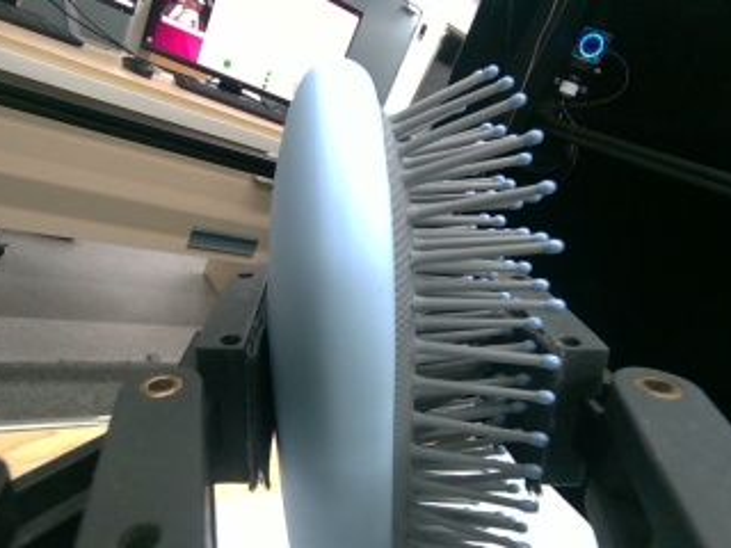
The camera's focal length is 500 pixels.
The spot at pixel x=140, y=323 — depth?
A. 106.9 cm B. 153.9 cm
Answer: B.
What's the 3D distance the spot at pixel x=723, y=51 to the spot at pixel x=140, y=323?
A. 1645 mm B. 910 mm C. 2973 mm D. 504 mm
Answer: A.
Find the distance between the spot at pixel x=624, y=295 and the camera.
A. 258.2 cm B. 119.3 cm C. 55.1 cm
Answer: B.
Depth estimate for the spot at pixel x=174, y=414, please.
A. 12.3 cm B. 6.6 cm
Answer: B.
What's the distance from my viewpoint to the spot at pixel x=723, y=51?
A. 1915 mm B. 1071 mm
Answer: B.
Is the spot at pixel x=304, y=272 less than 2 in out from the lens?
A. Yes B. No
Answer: B.
